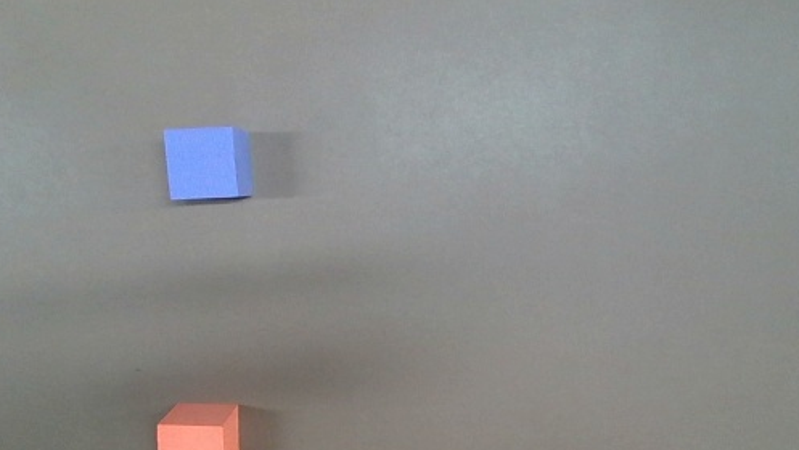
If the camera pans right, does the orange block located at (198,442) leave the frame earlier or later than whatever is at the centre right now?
earlier
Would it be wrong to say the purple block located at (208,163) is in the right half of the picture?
yes
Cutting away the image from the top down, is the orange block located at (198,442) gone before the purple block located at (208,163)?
no
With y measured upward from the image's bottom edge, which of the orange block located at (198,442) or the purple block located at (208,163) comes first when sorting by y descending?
the purple block
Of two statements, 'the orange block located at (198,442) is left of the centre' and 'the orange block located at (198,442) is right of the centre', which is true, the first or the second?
the first
